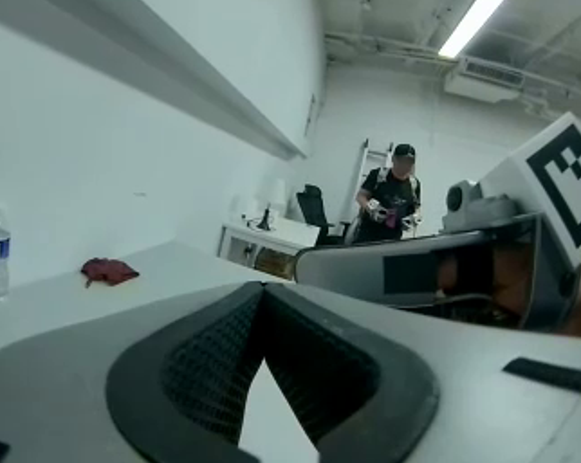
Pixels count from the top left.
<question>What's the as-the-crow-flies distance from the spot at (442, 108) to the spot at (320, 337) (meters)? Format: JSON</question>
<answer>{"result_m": 4.417}</answer>
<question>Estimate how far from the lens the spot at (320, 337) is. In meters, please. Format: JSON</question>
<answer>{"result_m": 0.088}</answer>
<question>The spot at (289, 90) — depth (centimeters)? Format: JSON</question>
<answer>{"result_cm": 170.2}</answer>
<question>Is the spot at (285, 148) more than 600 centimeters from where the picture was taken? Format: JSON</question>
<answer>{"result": false}</answer>
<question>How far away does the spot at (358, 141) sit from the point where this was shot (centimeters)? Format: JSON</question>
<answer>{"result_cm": 368.0}</answer>
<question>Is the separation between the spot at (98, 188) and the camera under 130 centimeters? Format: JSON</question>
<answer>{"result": true}</answer>
